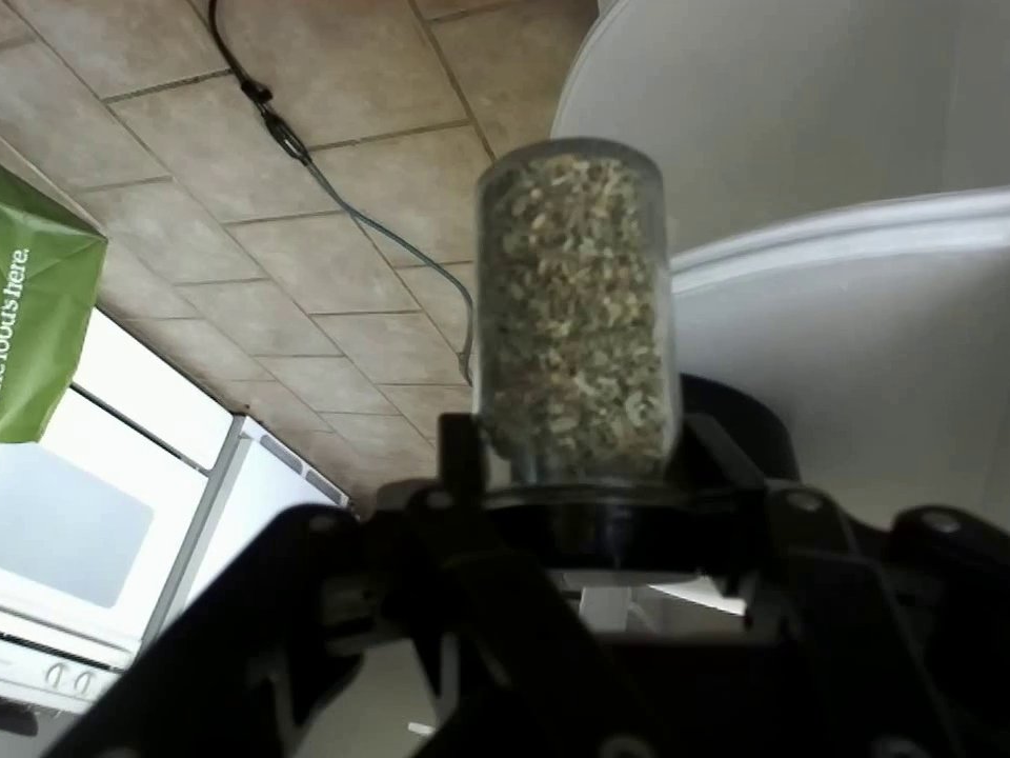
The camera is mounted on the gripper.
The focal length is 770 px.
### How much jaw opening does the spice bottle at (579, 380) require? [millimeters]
40 mm

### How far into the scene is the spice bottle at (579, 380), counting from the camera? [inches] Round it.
6 in

